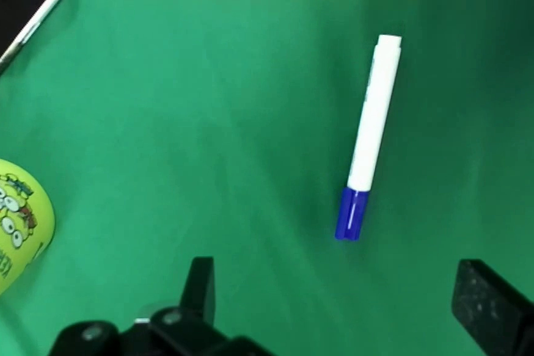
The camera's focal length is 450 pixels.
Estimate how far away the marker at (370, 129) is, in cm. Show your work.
Actual span ≈ 13.2 cm
Edges: (346, 239), (391, 35)
Apparent span = √((391 - 346)² + (239 - 35)²) = 209 px
Distance = focal length × actual span / apparent span = 450 × 13.2 / 209 = 28.4 cm
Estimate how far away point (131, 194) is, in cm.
32.0
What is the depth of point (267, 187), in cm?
31.2
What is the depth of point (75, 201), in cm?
32.5
